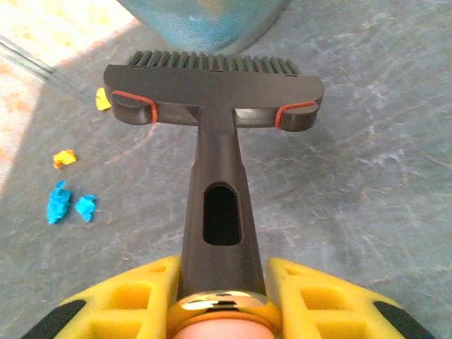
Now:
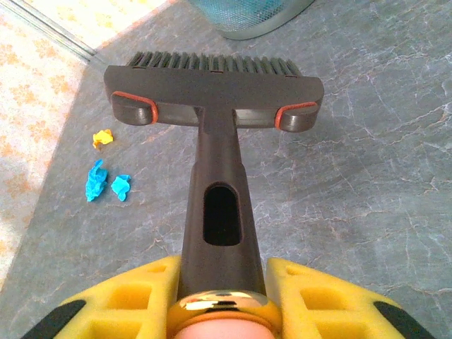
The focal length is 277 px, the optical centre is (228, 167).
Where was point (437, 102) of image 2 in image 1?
[365, 124]
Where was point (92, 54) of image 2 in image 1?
[51, 71]
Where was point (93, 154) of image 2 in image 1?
[54, 175]
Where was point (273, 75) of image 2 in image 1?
moved
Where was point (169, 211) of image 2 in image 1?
[137, 229]
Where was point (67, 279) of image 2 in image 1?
[27, 307]
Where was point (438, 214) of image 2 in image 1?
[370, 218]
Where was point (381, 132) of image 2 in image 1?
[324, 150]
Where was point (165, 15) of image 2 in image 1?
[127, 37]
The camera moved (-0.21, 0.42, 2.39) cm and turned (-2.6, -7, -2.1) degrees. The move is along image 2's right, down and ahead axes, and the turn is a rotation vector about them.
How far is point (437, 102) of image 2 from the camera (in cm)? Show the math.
Same point in image 1: (365, 124)
Lens distortion: small
With the camera's turn undone = (365, 124) rotated by (2.6, 7, 2.1) degrees = (413, 113)
Shift in x = 413 - 437 = -24 px
Pixels from centre = 413 - 228 = 185 px
Depth = (focal length * move right - pixels from centre * move ahead) / shift = (277 * (-0.21) - 185 * 2.39) / (-24) = (-58.17 - 442.15) / (-24) = -500.32 / (-24) = 20.8 cm
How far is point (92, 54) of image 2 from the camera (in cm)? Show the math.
Same point in image 1: (51, 71)
Lens distortion: small
With the camera's turn undone = (51, 71) rotated by (2.6, 7, 2.1) degrees = (97, 58)
Shift in x = 97 - 92 = 5 px, too small to triangulate
Depth by eye ~ 77.5 cm
